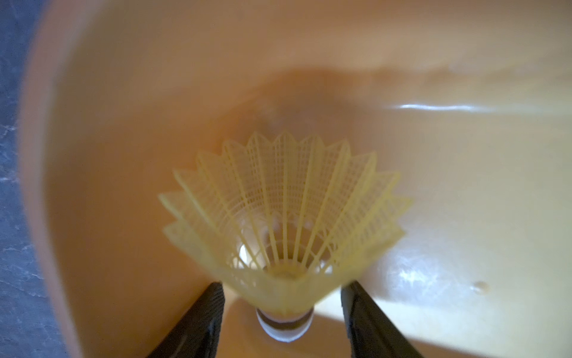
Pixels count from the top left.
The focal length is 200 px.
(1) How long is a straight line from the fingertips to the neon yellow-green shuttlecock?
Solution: 3.3 cm
